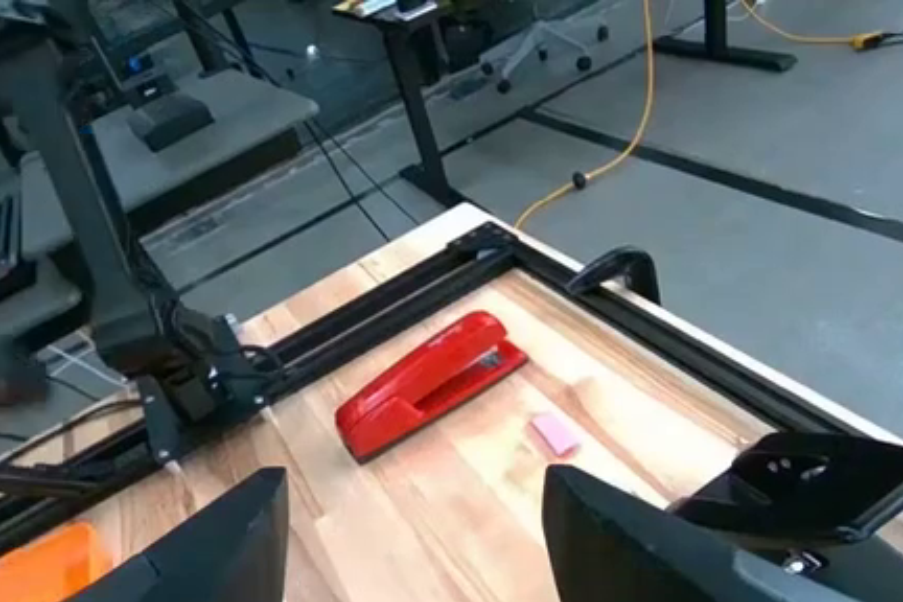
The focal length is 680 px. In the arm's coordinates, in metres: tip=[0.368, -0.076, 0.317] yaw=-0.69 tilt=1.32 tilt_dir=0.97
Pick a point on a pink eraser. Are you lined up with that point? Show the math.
Pink eraser: at (552, 435)
Spot straight below the gripper: below the image
Offset right in the image ~ 0.039 m
Offset up in the image ~ 0.327 m
Image right, in the arm's axes = (cos(yaw), sin(yaw)) = (cos(-0.69), sin(-0.69)) = (0.771, -0.637)
Image up, in the arm's axes = (-sin(yaw), cos(yaw)) = (0.637, 0.771)
Move = offset right * image right + offset up * image up = 0.039 * (0.771, -0.637) + 0.327 * (0.637, 0.771) = (0.238, 0.227) m
New position = tip + move = (0.368, -0.076) + (0.238, 0.227) = (0.606, 0.151) m
Length of the move = sqrt(0.238**2 + 0.227**2) = 0.329 m
Lined up (within 0.02 m)? 0.329 >= 0.02, so no
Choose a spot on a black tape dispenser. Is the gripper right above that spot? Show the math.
Black tape dispenser: at (818, 485)
Spot straight below the gripper: below the image
Offset right in the image ~ 0.150 m
Offset up in the image ~ 0.164 m
Image right, in the arm's axes = (cos(yaw), sin(yaw)) = (cos(-0.69), sin(-0.69)) = (0.771, -0.637)
Image up, in the arm's axes = (-sin(yaw), cos(yaw)) = (0.637, 0.771)
Move = offset right * image right + offset up * image up = 0.150 * (0.771, -0.637) + 0.164 * (0.637, 0.771) = (0.220, 0.031) m
New position = tip + move = (0.368, -0.076) + (0.220, 0.031) = (0.588, -0.045) m
Length of the move = sqrt(0.220**2 + 0.031**2) = 0.222 m
Lined up (within 0.02 m)? 0.222 >= 0.02, so no
